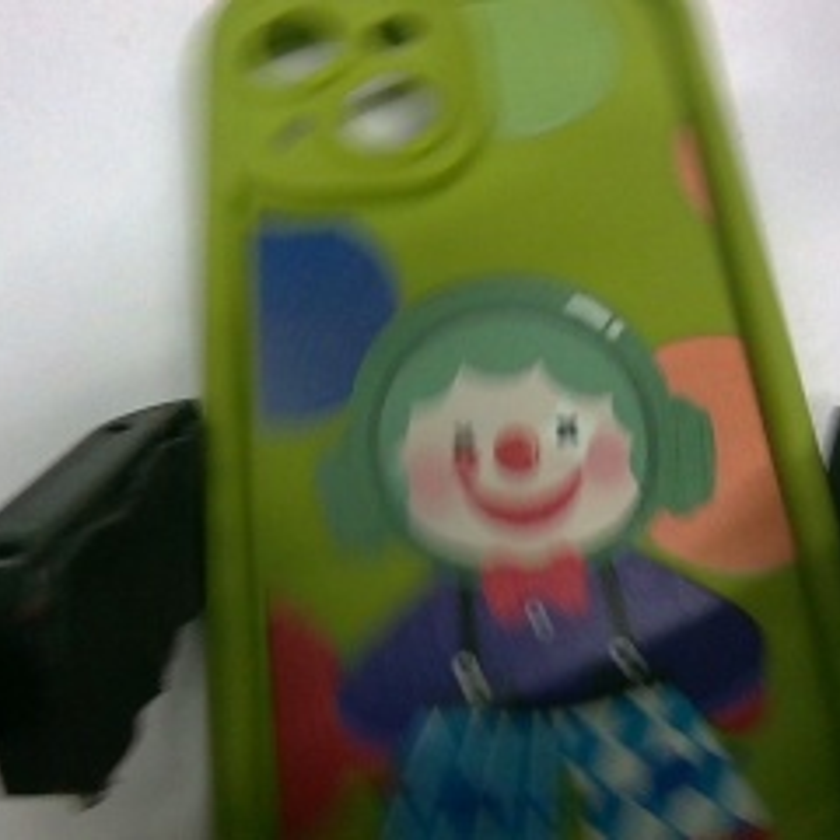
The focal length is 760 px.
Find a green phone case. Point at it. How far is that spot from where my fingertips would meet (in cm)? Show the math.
Where the fingertips would meet: pixel (506, 471), depth ≈ 11.4 cm
Green phone case: pixel (537, 649), depth ≈ 7.9 cm
Ahead = object depth − fingertip depth = 7.9 − 11.4 = -3.5 cm
Right of the fingertips ≈ 0.0 cm
Down from the fingertips ≈ 1.6 cm
Straight-line distance = √(ahead² + right² + down²) = √((-3.5)² + 0.0² + 1.6²) = 3.8 cm
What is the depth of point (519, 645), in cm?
7.9
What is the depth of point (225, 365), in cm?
8.8
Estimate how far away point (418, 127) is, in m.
0.099
